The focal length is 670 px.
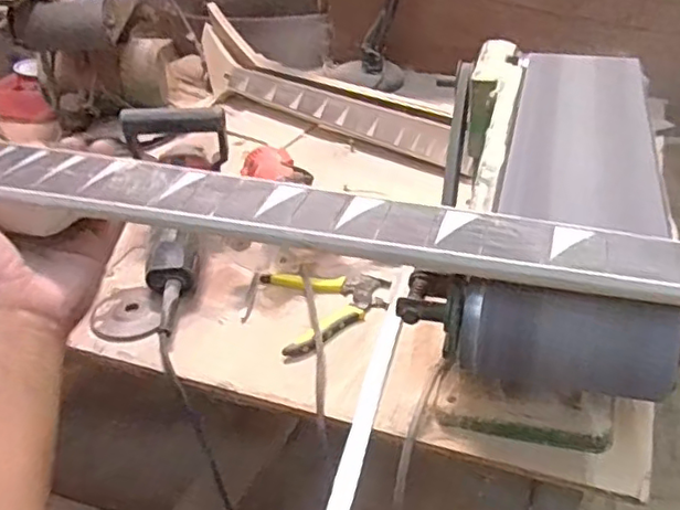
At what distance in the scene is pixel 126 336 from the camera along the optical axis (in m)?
0.736

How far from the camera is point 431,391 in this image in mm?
629

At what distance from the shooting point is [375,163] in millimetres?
1047

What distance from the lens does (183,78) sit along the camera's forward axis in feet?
4.382

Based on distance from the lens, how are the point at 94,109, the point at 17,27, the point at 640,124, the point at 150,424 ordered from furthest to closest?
1. the point at 150,424
2. the point at 94,109
3. the point at 17,27
4. the point at 640,124

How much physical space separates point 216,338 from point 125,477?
94.1cm

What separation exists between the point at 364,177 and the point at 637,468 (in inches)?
22.50

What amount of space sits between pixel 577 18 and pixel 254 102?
58.7cm

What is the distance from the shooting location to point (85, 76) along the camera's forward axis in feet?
3.652

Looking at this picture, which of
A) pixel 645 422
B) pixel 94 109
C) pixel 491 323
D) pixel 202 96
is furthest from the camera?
pixel 202 96

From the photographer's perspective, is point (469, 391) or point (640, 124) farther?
point (469, 391)

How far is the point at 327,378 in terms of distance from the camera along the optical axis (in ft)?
2.208

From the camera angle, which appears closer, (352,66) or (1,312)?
(1,312)

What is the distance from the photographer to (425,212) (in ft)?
1.236

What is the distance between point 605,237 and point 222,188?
0.727 feet

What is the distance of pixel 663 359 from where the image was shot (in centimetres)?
33.2

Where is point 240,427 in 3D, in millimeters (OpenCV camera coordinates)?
(-177, 307, 1206)

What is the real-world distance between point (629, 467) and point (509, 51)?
1.332ft

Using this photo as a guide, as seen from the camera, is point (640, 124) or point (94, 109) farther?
point (94, 109)

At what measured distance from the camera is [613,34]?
3.772 feet

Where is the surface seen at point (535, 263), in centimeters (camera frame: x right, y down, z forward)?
(9.9, 0.4, 33.6)

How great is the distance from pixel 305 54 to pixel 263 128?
0.987 ft

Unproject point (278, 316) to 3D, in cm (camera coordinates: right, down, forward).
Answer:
(-6.8, 6.8, 75.6)
